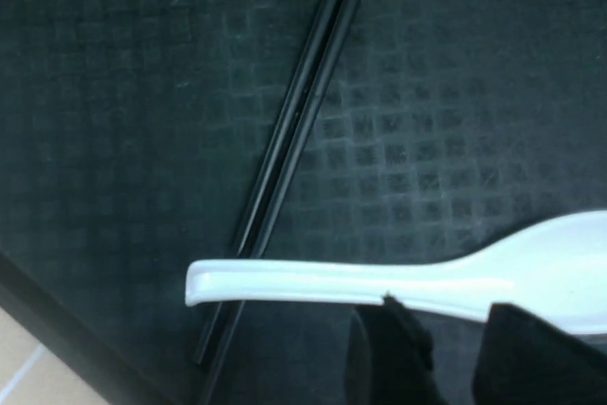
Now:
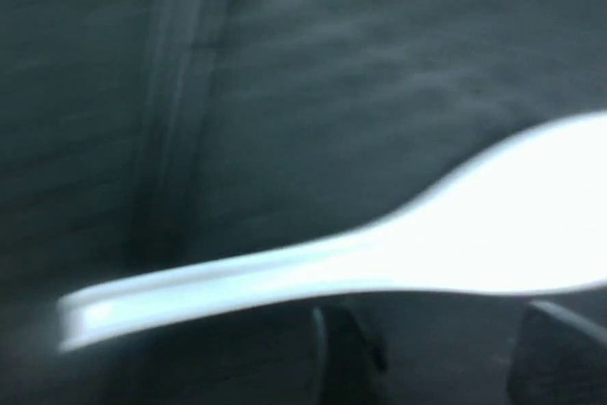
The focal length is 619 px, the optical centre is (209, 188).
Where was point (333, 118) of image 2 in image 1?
[411, 174]
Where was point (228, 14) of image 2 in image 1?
[349, 79]
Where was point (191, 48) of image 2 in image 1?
[316, 97]
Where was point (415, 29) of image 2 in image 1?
[485, 124]
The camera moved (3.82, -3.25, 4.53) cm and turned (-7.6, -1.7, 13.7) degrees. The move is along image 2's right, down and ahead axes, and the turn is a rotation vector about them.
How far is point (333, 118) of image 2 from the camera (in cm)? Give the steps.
Same point in image 1: (411, 174)
Lens distortion: small
Corrected for the turn = (411, 174) rotated by (7.6, 1.7, -13.7) degrees = (416, 40)
Shift in x = 416 - 333 = 83 px
Pixels from centre = 416 - 209 = 207 px
Depth = (focal length * move right - pixels from centre * move ahead) / shift = (619 * 3.82 - 207 * 4.53) / 83 = (2364.58 - 937.71) / 83 = 1426.87 / 83 = 17.2 cm
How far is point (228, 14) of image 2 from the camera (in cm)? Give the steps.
Same point in image 1: (349, 79)
Lens distortion: small
Corrected for the turn = (349, 79) rotated by (7.6, 1.7, -13.7) degrees = (333, -43)
Shift in x = 333 - 228 = 105 px
Pixels from centre = 333 - 209 = 124 px
Depth = (focal length * move right - pixels from centre * move ahead) / shift = (619 * 3.82 - 124 * 4.53) / 105 = (2364.58 - 561.72) / 105 = 1802.86 / 105 = 17.2 cm
